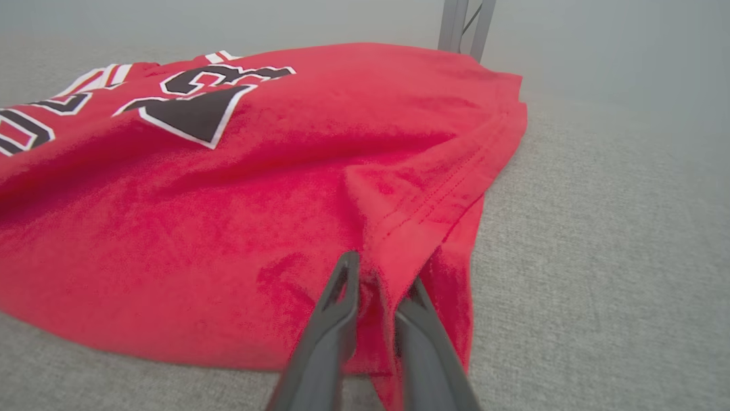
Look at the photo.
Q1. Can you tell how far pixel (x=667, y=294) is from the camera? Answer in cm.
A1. 12.8

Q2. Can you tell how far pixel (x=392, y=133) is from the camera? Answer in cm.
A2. 17.5

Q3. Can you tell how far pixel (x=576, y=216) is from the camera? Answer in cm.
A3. 15.9

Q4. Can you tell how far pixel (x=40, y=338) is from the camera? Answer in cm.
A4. 11.2

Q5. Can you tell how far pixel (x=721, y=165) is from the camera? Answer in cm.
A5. 20.5

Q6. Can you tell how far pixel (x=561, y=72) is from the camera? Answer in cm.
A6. 52.2

